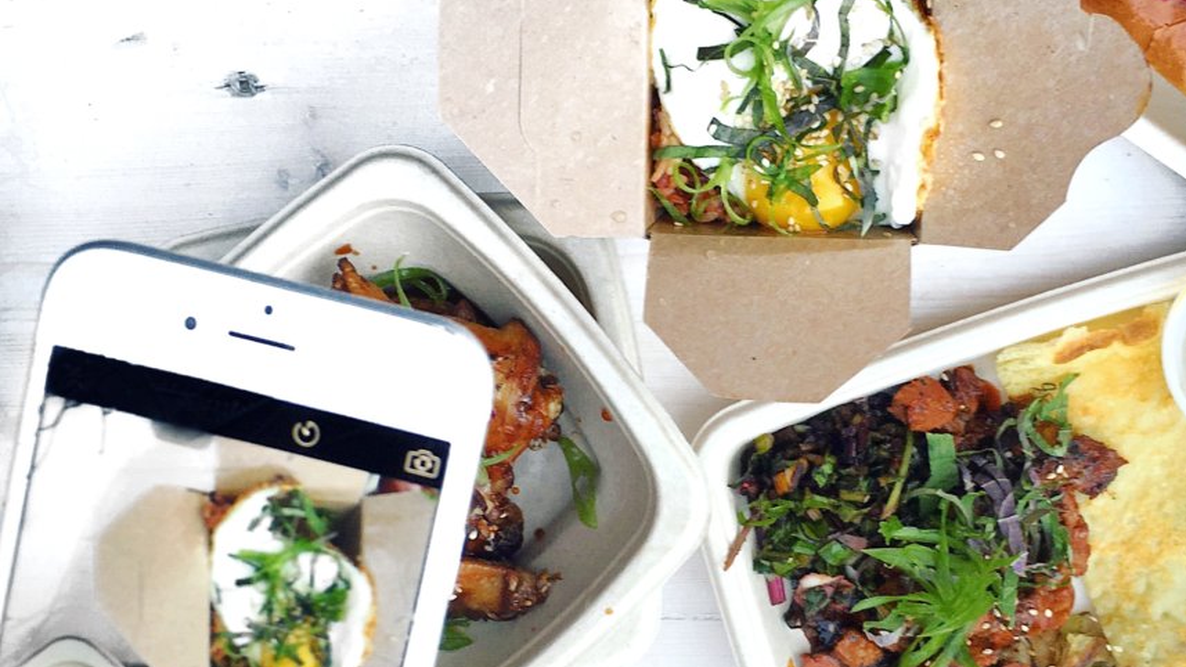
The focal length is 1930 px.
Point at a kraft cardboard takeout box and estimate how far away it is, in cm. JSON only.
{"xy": [598, 68], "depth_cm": 60.5}
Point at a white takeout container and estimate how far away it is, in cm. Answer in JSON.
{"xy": [593, 415], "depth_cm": 70.2}
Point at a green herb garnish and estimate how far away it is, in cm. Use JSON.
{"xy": [788, 72], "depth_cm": 61.5}
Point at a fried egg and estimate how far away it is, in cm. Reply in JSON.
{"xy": [795, 69], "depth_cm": 61.6}
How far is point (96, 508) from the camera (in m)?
0.61
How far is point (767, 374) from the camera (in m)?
0.62
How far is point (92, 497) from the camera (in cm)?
60.8
